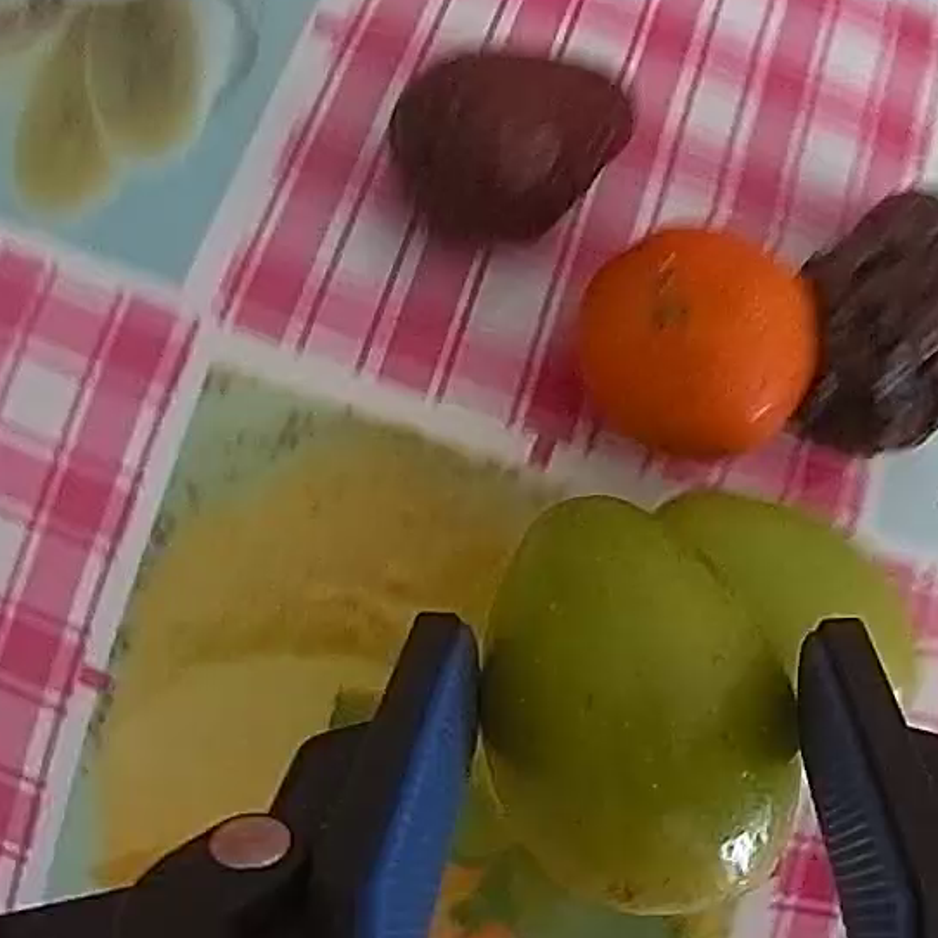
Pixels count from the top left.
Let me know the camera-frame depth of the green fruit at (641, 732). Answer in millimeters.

114 millimeters

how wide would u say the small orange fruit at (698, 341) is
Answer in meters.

0.039 meters

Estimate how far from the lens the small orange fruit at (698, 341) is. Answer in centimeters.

16.2 centimeters

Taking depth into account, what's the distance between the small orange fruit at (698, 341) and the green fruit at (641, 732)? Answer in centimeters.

6.6 centimeters

